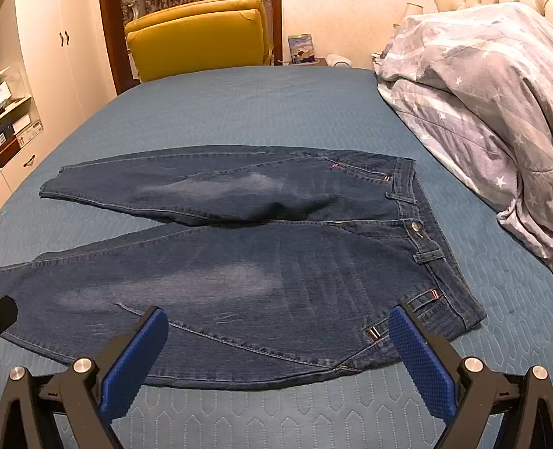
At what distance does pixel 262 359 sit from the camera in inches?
11.01

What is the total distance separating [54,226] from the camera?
1.545ft

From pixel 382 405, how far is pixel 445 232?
0.33 m

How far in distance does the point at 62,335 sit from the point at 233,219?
33.7 centimetres

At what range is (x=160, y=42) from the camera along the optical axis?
48.79 inches

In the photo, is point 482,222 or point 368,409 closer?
point 368,409

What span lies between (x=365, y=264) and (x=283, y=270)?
0.371ft

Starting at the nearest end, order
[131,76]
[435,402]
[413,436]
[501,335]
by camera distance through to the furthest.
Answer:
[435,402], [413,436], [501,335], [131,76]

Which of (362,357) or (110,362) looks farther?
(362,357)

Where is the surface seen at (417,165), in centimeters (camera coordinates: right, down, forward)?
(34.3, -14.6, 58.8)

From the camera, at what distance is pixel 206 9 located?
113.4 cm

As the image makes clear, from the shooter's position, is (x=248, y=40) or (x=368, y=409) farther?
(x=248, y=40)

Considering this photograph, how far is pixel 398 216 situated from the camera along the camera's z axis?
1.380 feet

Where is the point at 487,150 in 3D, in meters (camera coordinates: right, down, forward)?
(0.467, -0.169, 0.452)

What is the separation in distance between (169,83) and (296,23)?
120.8 centimetres

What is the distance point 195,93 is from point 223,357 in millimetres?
1089

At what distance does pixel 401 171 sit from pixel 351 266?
29.2cm

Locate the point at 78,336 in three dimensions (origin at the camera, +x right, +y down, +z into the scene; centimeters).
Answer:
(-28.9, 15.9, 29.0)

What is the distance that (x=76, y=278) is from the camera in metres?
0.36

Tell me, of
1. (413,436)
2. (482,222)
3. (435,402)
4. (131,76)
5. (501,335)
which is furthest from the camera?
(131,76)

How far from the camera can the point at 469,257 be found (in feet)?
1.25

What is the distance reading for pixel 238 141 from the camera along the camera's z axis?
0.67 m

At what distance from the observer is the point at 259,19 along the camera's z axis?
4.032 ft
